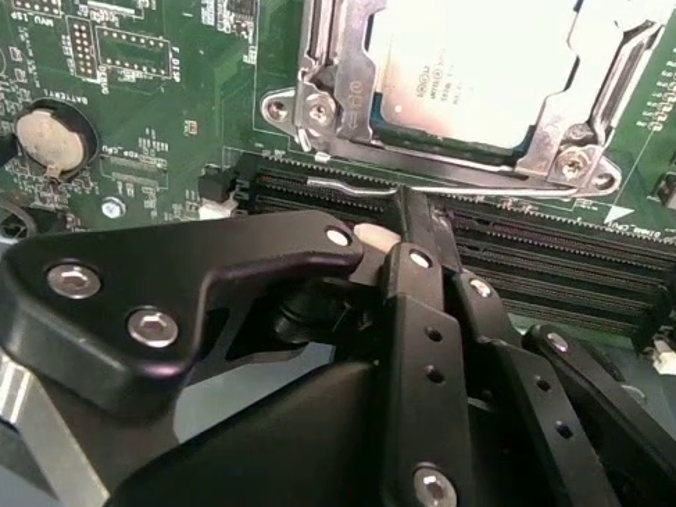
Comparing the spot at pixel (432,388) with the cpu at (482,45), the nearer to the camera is the spot at pixel (432,388).
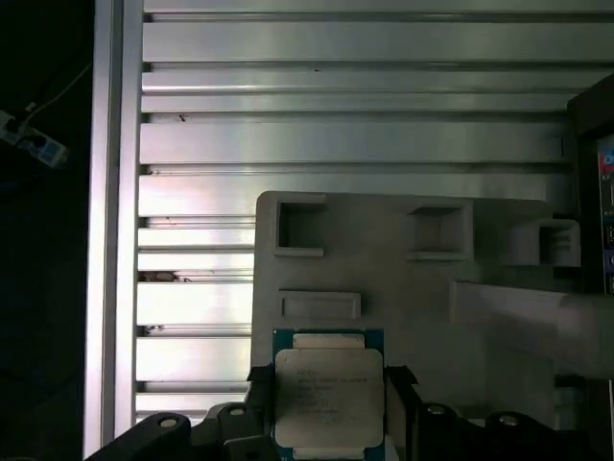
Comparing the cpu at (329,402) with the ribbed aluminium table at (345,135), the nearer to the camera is the cpu.
